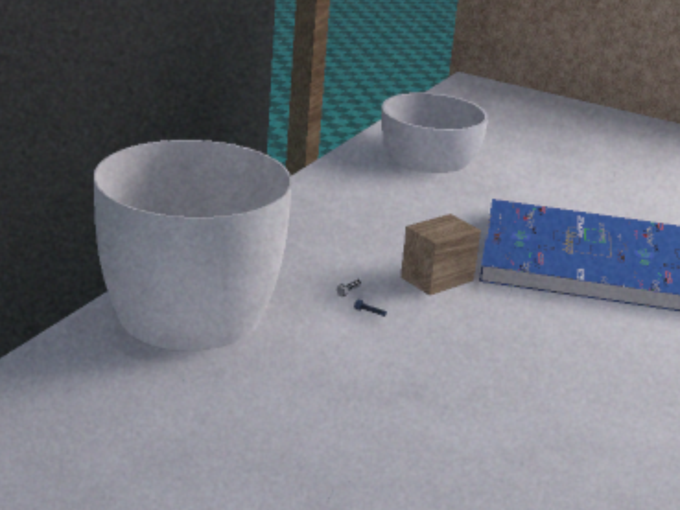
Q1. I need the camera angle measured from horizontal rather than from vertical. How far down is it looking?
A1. ~27°

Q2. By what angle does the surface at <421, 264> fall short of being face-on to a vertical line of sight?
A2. ~90°

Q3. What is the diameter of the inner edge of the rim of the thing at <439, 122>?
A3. ~11 cm

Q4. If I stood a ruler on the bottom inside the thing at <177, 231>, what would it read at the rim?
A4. ~11 cm

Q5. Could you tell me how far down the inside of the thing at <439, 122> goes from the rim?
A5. ~5 cm

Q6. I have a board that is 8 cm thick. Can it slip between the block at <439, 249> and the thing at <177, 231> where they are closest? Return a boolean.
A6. True

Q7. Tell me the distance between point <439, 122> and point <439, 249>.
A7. ~36 cm

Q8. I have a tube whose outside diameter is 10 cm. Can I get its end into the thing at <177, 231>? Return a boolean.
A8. True

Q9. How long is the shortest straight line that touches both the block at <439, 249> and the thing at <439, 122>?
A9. ~20 cm

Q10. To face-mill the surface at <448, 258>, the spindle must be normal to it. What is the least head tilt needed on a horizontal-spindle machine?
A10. ~0°

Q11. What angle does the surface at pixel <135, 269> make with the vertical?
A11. ~5°

